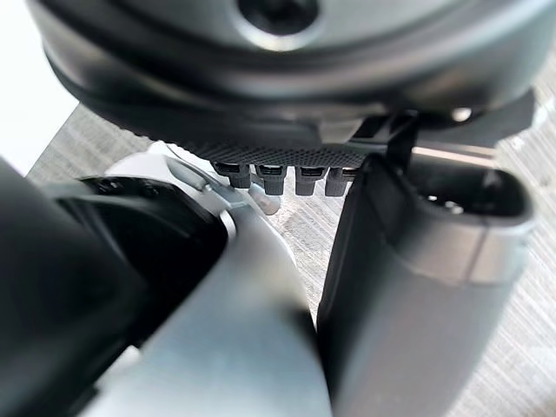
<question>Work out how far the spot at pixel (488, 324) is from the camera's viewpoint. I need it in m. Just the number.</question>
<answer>0.048</answer>
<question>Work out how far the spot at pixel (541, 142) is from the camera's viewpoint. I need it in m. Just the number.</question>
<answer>0.576</answer>
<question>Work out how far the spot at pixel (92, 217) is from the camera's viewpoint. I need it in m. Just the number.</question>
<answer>0.066</answer>
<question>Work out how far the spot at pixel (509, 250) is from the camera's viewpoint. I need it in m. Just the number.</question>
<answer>0.041</answer>
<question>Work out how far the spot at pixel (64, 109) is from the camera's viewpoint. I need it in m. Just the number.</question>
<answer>0.560</answer>
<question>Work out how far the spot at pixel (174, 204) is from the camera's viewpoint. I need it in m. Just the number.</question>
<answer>0.097</answer>
